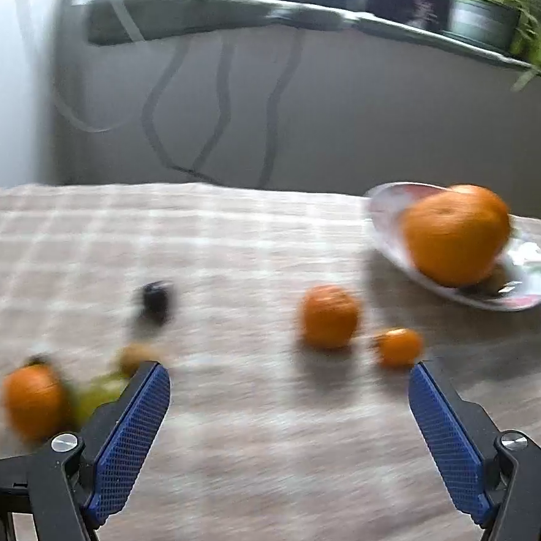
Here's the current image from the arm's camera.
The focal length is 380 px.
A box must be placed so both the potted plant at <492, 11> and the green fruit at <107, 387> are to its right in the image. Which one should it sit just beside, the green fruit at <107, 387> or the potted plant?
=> the green fruit
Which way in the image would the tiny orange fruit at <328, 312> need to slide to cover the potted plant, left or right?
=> right
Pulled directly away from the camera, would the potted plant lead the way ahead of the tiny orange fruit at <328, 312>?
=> yes
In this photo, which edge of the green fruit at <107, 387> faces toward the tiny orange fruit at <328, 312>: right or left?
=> right
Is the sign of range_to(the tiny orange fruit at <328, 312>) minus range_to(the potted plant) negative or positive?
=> negative
